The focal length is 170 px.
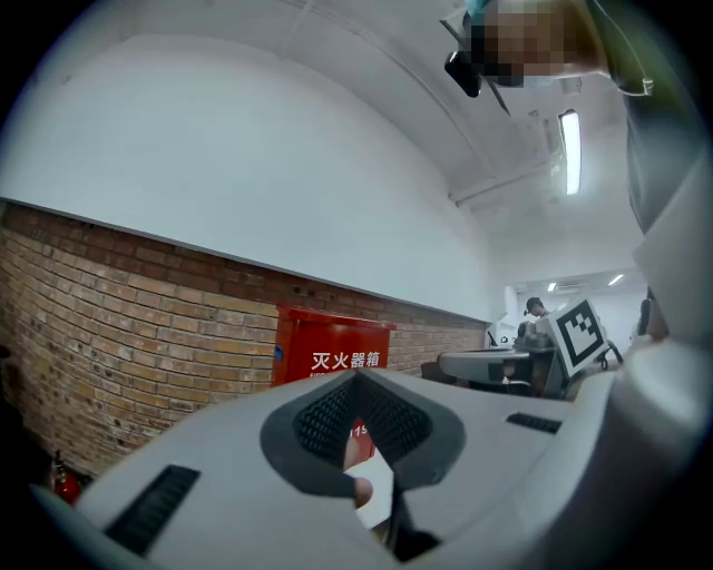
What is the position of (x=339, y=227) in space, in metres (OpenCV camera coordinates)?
(-0.066, -0.287, 0.786)

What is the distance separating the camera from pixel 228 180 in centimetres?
50.7

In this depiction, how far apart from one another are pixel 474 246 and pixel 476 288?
25.32 inches

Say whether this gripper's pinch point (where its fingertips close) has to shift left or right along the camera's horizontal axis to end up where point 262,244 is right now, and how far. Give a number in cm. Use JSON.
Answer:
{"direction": "left", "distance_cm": 34.8}

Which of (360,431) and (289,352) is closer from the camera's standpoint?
(289,352)

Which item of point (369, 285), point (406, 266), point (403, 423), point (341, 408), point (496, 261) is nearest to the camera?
point (403, 423)

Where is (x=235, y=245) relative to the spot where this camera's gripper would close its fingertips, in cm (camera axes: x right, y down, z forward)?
(-42.7, -20.2, 41.2)

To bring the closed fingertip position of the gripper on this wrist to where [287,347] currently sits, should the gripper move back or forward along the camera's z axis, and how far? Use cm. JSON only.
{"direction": "forward", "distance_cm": 25.8}

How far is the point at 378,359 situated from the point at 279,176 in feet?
2.735

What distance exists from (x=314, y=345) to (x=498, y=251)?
3689 mm

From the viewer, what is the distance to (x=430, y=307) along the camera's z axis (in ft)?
4.026

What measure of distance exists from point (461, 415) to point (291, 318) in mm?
361

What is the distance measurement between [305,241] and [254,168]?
0.396 m

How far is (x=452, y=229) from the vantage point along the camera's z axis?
1.633 m

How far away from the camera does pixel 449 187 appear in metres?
1.825

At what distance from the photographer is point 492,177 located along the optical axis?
1.308m

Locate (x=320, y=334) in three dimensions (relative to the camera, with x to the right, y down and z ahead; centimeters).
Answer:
(-8.0, 11.9, 40.4)

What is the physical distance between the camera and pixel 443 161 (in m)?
1.573

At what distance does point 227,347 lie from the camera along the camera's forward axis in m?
0.581

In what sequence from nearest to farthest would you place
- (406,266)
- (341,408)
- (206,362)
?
(341,408) → (206,362) → (406,266)

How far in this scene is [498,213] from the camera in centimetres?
204.5

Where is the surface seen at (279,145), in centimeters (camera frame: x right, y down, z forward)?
(-35.5, -68.5, 63.0)

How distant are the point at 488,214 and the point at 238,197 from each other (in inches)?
125.07

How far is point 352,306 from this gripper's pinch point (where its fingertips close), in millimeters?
848

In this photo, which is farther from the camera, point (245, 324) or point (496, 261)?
point (496, 261)

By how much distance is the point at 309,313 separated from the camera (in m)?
0.384

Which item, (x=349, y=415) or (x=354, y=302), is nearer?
(x=349, y=415)
